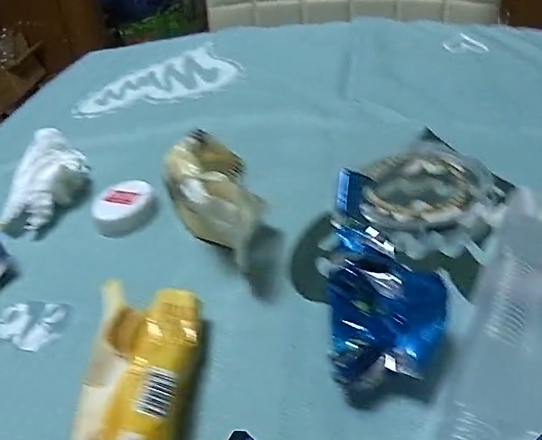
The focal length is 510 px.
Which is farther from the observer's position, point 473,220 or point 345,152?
point 345,152

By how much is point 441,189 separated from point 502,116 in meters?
0.109

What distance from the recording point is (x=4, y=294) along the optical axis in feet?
0.884

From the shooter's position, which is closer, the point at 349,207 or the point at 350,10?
the point at 349,207

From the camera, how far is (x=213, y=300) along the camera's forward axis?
23.1 cm

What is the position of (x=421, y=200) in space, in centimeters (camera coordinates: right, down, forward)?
(7.9, -1.2, 26.4)

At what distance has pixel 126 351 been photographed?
193 millimetres

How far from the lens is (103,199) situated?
301 mm

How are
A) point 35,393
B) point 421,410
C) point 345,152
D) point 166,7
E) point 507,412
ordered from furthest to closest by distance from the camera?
point 166,7 → point 345,152 → point 35,393 → point 421,410 → point 507,412

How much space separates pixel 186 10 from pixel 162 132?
262.3cm

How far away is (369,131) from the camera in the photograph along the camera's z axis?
33.2cm

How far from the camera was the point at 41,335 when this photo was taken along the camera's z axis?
235 millimetres

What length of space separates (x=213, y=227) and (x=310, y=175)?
81mm

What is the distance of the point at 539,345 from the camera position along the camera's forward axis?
159 millimetres

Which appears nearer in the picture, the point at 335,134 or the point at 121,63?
the point at 335,134

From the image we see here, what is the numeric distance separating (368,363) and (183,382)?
69mm

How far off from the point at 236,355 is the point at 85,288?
0.102 metres

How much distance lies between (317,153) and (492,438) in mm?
216

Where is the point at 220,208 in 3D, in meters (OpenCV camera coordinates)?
(-0.022, -0.005, 0.222)

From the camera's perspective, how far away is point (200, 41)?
57.6cm

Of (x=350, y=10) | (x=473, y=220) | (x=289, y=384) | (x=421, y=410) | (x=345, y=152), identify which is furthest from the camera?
(x=350, y=10)

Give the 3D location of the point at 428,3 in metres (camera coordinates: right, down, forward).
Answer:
(0.187, -0.292, 0.614)

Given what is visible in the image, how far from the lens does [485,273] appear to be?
0.194 metres
